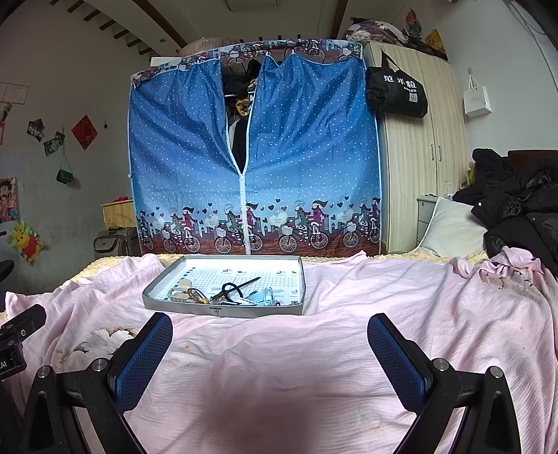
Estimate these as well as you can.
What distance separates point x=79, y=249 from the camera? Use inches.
70.3in
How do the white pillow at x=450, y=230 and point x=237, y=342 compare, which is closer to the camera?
point x=237, y=342
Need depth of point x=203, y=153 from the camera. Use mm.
1232mm
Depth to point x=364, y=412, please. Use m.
0.170m
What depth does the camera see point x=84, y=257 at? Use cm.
183.9cm
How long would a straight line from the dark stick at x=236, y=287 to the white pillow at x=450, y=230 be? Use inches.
32.8in
